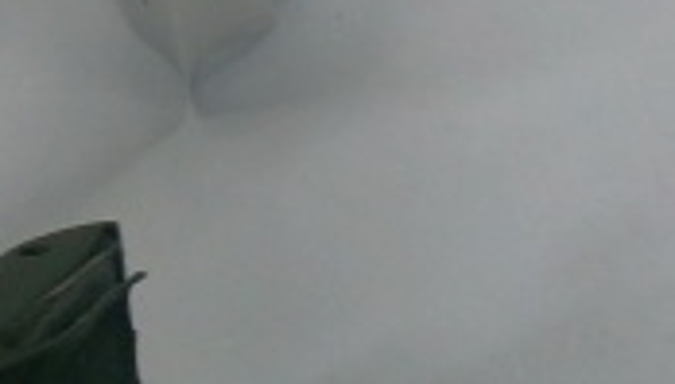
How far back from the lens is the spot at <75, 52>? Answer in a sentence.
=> The spot at <75, 52> has a depth from the camera of 17.6 centimeters.
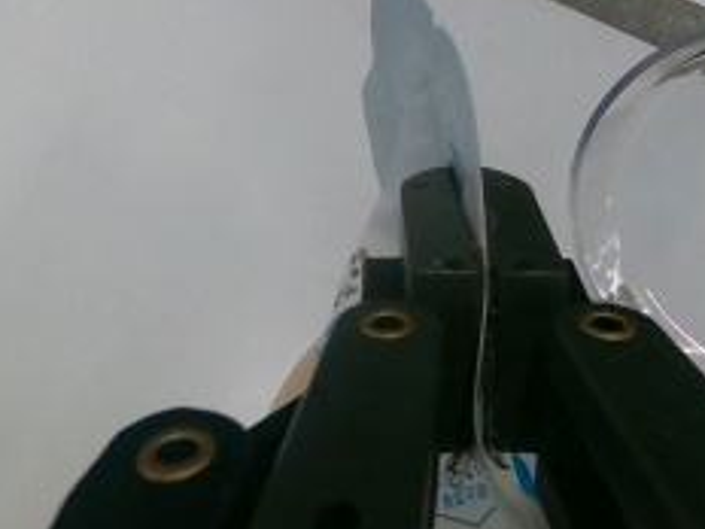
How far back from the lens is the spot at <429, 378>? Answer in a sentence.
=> The spot at <429, 378> has a depth from the camera of 7.0 centimeters.
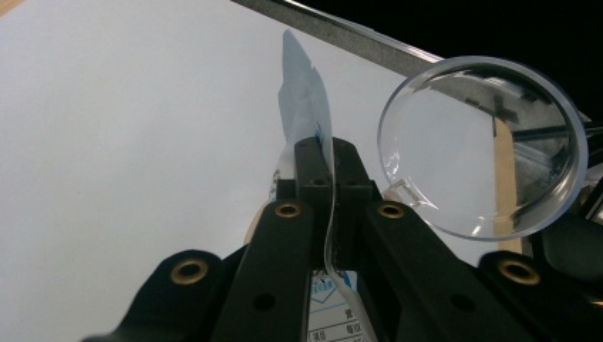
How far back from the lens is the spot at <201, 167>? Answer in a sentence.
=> The spot at <201, 167> has a depth from the camera of 25.9 centimeters.
